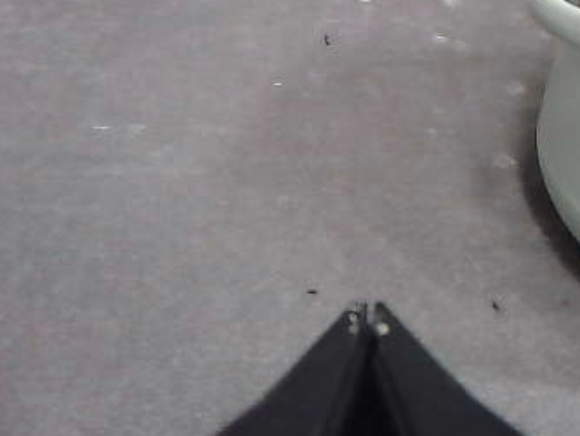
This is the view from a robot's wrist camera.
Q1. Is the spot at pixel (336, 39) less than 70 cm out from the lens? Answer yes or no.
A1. Yes.

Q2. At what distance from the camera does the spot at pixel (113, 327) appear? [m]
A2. 0.302 m.

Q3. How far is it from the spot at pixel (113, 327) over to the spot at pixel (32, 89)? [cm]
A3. 20.5 cm.

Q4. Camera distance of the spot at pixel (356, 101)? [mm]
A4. 447 mm.

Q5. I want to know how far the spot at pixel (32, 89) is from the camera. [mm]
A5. 455 mm.

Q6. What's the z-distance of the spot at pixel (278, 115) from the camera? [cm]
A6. 43.3 cm.

